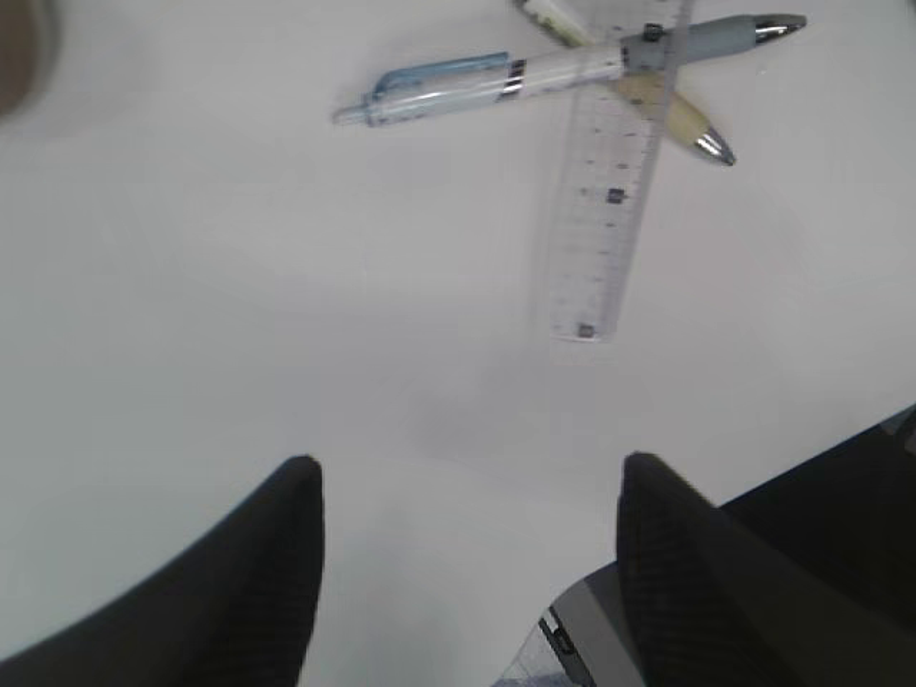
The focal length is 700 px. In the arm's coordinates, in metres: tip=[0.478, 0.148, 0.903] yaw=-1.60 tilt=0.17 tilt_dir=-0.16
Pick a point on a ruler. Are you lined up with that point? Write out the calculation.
Ruler: pixel (611, 139)
Spot straight below the gripper: (458, 333)
Error right in the picture: about 0.051 m
Error up in the picture: about 0.069 m
Picture right, in the arm's axes = (cos(yaw), sin(yaw)) = (cos(-1.60), sin(-1.60)) = (-0.029, -1.000)
Picture up, in the arm's axes = (-sin(yaw), cos(yaw)) = (1.000, -0.029)
Move = error right * picture right + error up * picture up = 0.051 * (-0.029, -1.000) + 0.069 * (1.000, -0.029) = (0.068, -0.053) m
Goal = tip + move = (0.478, 0.148) + (0.068, -0.053) = (0.546, 0.095) m
Distance to move = sqrt(0.068^2 + (-0.053)^2) = 0.086 m
Lined up (within 0.02 m)? 0.086 >= 0.02, so no
